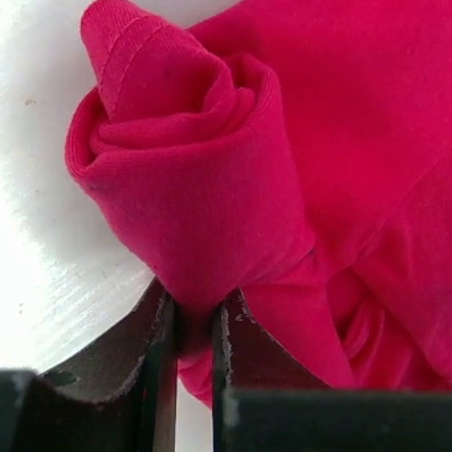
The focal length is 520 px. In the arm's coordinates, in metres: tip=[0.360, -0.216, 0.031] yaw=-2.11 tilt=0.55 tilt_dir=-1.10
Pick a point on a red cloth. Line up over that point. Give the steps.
Red cloth: pixel (396, 146)
Where the gripper would land: (188, 259)
Offset right in the image ~ 0.067 m
Offset up in the image ~ 0.033 m
Image right, in the arm's axes = (cos(yaw), sin(yaw)) = (cos(-2.11), sin(-2.11)) = (-0.513, -0.858)
Image up, in the arm's axes = (-sin(yaw), cos(yaw)) = (0.858, -0.513)
Move = offset right * image right + offset up * image up = 0.067 * (-0.513, -0.858) + 0.033 * (0.858, -0.513) = (-0.006, -0.074) m
New position = tip + move = (0.360, -0.216) + (-0.006, -0.074) = (0.354, -0.290) m
Distance to move = sqrt((-0.006)**2 + (-0.074)**2) = 0.074 m
Lined up already (within 0.02 m)? 0.074 >= 0.02, so no
